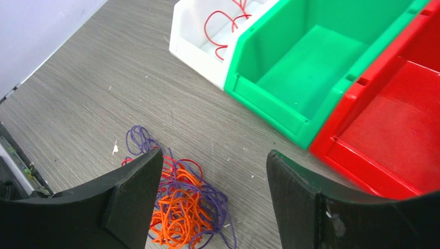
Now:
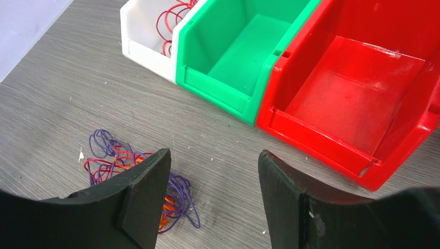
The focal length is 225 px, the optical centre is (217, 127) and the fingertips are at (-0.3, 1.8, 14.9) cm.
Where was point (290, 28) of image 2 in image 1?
[368, 51]
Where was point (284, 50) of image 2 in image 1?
[359, 76]
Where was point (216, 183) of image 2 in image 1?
[254, 203]
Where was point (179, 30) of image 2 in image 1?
[238, 36]
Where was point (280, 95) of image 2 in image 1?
[342, 123]
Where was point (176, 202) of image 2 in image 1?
[212, 219]
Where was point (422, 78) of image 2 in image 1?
out of view
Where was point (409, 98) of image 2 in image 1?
out of view
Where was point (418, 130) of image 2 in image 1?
out of view
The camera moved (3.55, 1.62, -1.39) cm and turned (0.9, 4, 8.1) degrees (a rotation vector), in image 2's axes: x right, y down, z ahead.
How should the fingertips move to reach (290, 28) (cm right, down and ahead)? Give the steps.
Same point in image 1: (368, 51)
Lens distortion: small
Without the rotation = (368, 51) rotated by (-0.9, -4, -8.1) degrees = (334, 39)
Shift in x = 334 − 290 = 44 px
Pixels from centre = 334 − 217 = 117 px
Depth = (focal length × move right − pixels from centre × move ahead) ÷ shift = (225 × 3.55 − 117 × (-1.39)) ÷ 44 = (798.75 − (-162.63)) ÷ 44 = 961.38 ÷ 44 = 21.8 cm
Right of the camera = (x − centre x) × depth ÷ focal length = (290 − 217) × 21.8 ÷ 225 = 7.1 cm
Down from the camera = (y − centre y) × depth ÷ focal length = (28 − 127) × 21.8 ÷ 225 = -9.6 cm
Offset = (right, down, depth) − fingertips = (7.1, -9.6, 21.8) − (-0.3, 1.8, 14.9) = (7.4, -11.4, 6.9) cm
Between the fingers? no
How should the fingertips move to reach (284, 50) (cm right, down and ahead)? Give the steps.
Same point in image 1: (359, 76)
Lens distortion: small
Without the rotation = (359, 76) rotated by (-0.9, -4, -8.1) degrees = (330, 64)
Shift in x = 330 − 284 = 46 px
Pixels from centre = 330 − 217 = 113 px
Depth = (focal length × move right − pixels from centre × move ahead) ÷ shift = (225 × 3.55 − 113 × (-1.39)) ÷ 46 = (798.75 − (-157.07)) ÷ 46 = 955.82 ÷ 46 = 20.8 cm
Right of the camera = (x − centre x) × depth ÷ focal length = (284 − 217) × 20.8 ÷ 225 = 6.2 cm
Down from the camera = (y − centre y) × depth ÷ focal length = (50 − 127) × 20.8 ÷ 225 = -7.1 cm
Offset = (right, down, depth) − fingertips = (6.2, -7.1, 20.8) − (-0.3, 1.8, 14.9) = (6.5, -8.9, 5.9) cm
Between the fingers? no
